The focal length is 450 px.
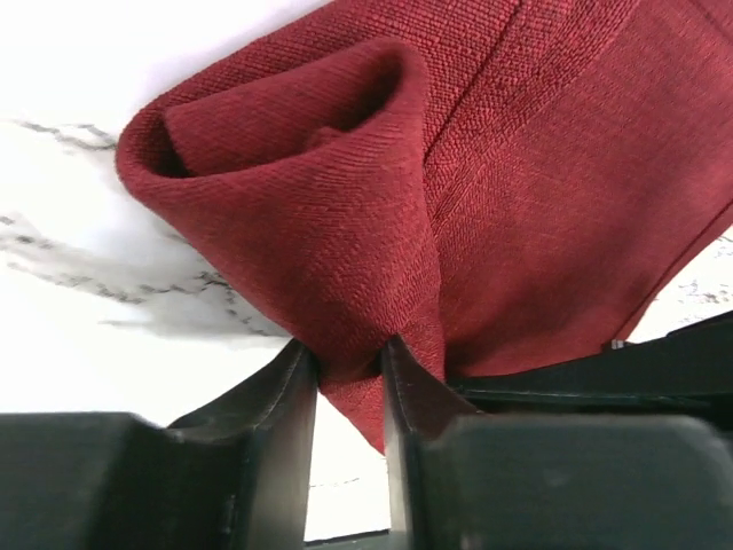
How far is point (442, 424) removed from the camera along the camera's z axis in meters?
0.072

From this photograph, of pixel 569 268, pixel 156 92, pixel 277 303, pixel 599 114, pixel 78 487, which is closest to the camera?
pixel 78 487

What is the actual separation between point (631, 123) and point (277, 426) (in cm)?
14.9

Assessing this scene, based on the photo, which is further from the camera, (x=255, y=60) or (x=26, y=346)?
(x=26, y=346)

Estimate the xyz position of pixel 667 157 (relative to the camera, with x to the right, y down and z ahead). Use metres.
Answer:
(0.114, -0.047, 0.170)

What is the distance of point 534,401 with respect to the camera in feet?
0.505

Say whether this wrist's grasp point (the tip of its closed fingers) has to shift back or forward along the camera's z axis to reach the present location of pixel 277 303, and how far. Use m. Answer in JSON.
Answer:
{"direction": "back", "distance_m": 0.035}

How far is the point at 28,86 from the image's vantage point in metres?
0.085

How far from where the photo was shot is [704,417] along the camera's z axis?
123mm

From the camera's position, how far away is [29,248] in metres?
0.104

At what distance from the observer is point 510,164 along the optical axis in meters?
0.138

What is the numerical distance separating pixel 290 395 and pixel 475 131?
87mm

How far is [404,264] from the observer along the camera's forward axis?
0.395ft

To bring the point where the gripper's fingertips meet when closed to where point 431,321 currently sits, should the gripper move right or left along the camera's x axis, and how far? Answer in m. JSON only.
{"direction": "right", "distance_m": 0.027}

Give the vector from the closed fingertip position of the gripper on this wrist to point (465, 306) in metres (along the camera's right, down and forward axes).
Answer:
(0.043, -0.009, 0.022)

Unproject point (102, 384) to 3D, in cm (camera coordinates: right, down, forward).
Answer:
(-8.3, 3.2, 13.8)

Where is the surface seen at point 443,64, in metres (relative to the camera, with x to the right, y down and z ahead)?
(0.019, -0.054, 0.111)

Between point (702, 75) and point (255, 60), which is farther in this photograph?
point (702, 75)

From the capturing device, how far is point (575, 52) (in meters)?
0.123

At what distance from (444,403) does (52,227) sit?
0.316 ft

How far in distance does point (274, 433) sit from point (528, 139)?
0.111m

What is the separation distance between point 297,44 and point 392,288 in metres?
0.062

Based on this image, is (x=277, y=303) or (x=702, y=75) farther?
(x=702, y=75)

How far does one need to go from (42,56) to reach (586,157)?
0.497 ft

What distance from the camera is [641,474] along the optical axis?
3.1cm

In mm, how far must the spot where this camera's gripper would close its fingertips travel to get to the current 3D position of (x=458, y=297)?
45

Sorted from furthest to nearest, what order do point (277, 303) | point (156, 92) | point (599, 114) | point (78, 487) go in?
point (599, 114) → point (277, 303) → point (156, 92) → point (78, 487)
